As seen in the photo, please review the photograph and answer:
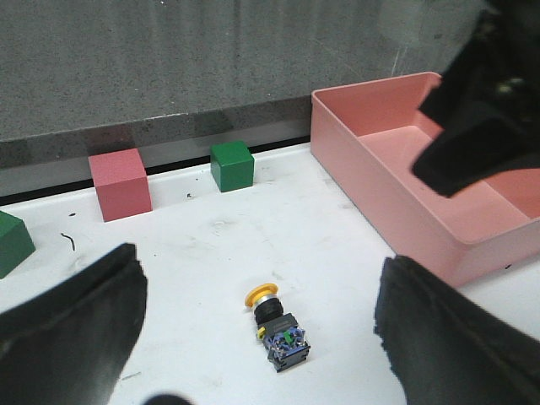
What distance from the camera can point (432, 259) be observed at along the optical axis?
1.480 ft

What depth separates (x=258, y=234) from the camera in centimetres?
52.3

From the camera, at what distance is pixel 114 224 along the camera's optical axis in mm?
517

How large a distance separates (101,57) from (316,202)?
0.400m

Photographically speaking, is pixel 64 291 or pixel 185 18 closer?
pixel 64 291

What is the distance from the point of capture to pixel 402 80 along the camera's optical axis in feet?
2.155

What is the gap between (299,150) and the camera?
664 mm

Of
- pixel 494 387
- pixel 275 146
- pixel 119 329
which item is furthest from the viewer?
pixel 275 146

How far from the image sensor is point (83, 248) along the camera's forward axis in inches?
19.11

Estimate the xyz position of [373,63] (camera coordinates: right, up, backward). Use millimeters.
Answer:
(176, 205, -711)

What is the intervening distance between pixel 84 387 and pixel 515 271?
547 mm

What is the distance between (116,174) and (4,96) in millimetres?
197

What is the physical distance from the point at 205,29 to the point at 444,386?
0.768 m

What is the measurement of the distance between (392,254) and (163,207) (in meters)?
0.300

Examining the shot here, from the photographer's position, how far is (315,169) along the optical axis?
0.632 m

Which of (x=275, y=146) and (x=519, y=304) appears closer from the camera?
(x=519, y=304)

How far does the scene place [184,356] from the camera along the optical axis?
39.8cm

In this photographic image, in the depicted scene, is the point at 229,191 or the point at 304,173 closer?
the point at 229,191

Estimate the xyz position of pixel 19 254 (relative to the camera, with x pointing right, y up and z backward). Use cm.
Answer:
(-27.5, -7.8, -45.8)

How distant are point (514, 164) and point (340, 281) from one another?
305mm

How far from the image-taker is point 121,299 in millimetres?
95

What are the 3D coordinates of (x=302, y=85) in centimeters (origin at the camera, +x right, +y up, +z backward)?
(4.9, 14.9, -63.1)

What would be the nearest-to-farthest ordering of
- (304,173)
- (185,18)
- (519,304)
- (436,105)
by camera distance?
(436,105)
(519,304)
(304,173)
(185,18)
